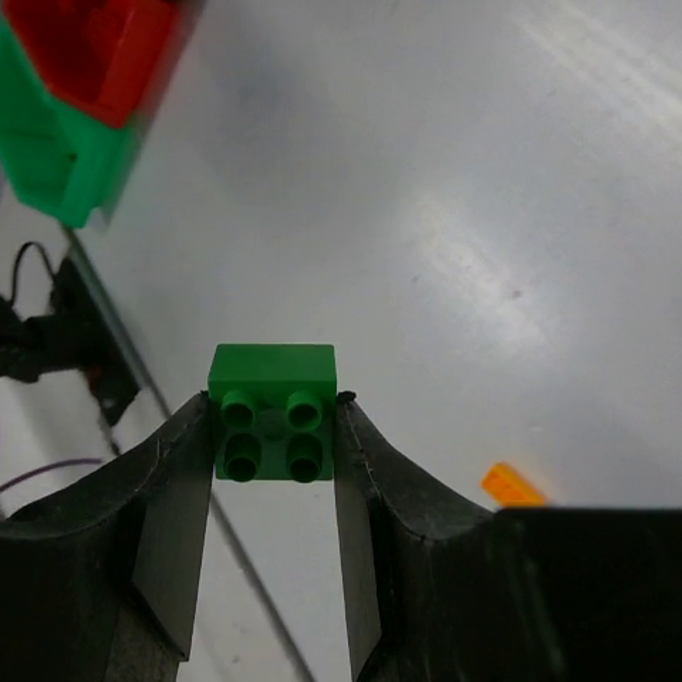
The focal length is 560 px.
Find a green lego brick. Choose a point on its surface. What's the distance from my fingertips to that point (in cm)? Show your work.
Where the fingertips would meet: at (274, 406), depth ≈ 14.9 cm
Green lego brick: at (272, 391), depth ≈ 13.5 cm
Ahead = object depth − fingertip depth = 13.5 − 14.9 = -1.4 cm
Right of the fingertips ≈ 0.0 cm
Down from the fingertips ≈ -0.5 cm
Total distance = √(ahead² + right² + down²) = √((-1.4)² + 0.0² + (-0.5)²) = 1.5 cm
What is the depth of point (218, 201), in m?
0.463
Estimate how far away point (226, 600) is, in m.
0.503
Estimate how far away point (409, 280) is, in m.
0.343
